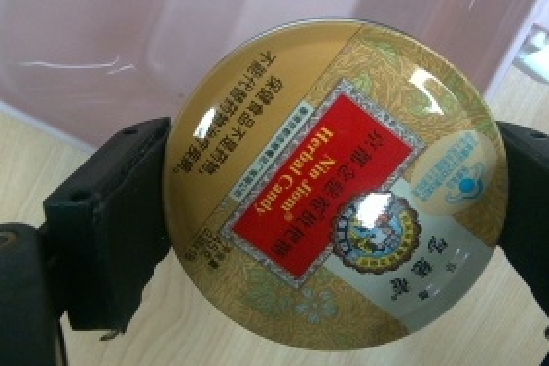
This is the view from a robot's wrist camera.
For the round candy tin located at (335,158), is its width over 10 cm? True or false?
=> False.
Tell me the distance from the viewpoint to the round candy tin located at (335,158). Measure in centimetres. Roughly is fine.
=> 8
